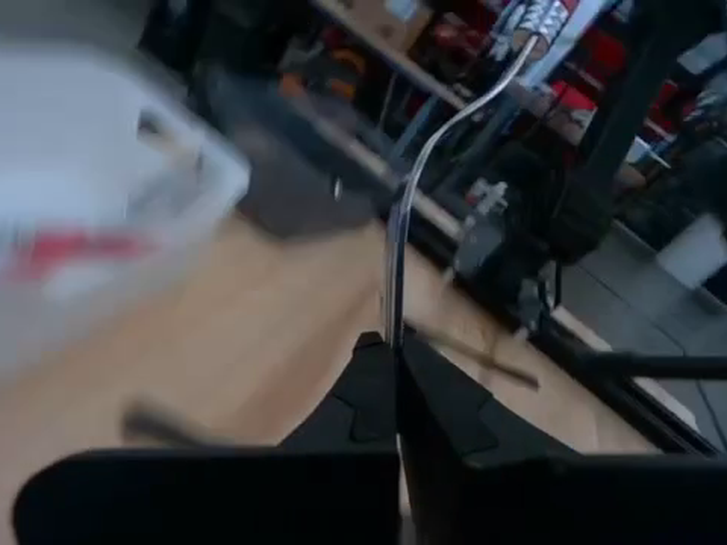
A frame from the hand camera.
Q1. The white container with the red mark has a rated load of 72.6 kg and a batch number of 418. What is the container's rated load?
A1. 72.6 kg

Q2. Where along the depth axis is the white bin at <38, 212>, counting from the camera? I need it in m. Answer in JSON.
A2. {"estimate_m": 0.299}

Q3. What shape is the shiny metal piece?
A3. long, thin and curved

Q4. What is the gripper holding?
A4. a thin, shiny metal utensil

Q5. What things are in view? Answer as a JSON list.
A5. ["black gripper fingers", "thin shiny metal utensil", "white container with a red mark", "light wooden surface", "dark metal frame", "cluttered red items in the background"]

